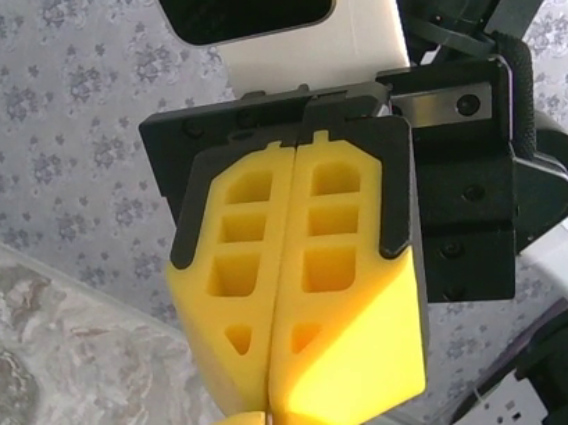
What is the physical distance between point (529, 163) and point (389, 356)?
0.15 meters

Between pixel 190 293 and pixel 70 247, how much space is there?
707 mm

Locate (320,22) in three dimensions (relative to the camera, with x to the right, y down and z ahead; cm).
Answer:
(0.9, -4.6, 13.6)

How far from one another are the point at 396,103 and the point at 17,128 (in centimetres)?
63.6

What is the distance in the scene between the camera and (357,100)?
13.6cm

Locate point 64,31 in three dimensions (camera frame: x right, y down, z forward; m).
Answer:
(-0.246, -0.203, 0.611)

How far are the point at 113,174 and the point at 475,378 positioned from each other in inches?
24.76

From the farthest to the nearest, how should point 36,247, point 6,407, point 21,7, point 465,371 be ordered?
1. point 465,371
2. point 36,247
3. point 21,7
4. point 6,407

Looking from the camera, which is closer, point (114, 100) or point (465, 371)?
point (114, 100)

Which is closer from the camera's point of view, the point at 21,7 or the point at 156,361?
the point at 21,7

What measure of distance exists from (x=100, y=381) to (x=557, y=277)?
50.1 centimetres

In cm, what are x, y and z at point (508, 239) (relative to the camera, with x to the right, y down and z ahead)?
(6.3, 0.8, 15.3)

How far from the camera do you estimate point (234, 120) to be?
0.15 meters

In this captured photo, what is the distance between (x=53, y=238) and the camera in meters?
0.75

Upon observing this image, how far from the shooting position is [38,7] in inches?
23.59

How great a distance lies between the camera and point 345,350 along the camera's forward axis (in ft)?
0.31

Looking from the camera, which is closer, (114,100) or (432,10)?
(432,10)

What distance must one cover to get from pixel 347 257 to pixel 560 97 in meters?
0.63

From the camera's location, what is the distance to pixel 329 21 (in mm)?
146

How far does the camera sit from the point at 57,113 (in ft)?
2.16

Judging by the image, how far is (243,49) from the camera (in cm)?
15.1

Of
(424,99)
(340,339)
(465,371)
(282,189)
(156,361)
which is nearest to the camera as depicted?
(340,339)

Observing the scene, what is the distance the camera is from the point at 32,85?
0.64m
